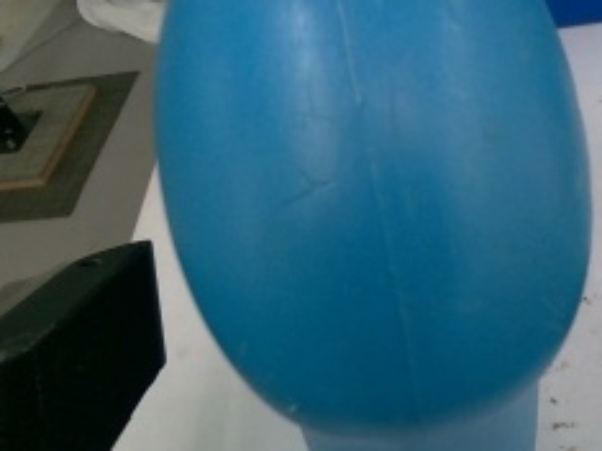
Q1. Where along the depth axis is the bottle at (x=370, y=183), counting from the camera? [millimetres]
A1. approx. 51 mm

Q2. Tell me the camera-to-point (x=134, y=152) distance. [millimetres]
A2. approx. 1479 mm

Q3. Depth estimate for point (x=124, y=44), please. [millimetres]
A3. approx. 1879 mm

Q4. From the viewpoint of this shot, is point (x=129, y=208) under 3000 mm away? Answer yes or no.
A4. yes

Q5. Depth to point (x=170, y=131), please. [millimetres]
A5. approx. 63 mm

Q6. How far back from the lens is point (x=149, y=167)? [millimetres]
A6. approx. 1423 mm

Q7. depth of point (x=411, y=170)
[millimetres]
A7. approx. 51 mm

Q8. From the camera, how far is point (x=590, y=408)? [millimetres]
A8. approx. 182 mm

